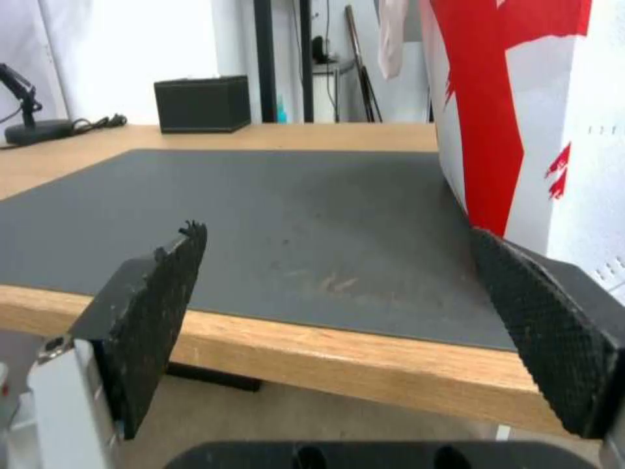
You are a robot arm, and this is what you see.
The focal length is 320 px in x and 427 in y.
[request] How long does the black tissue box measure from end to end (inches)? Roughly is fine.
[reply] 9 inches
[request] What is the distance between the camera and the black tissue box (inches)? Roughly is fine.
[reply] 30 inches
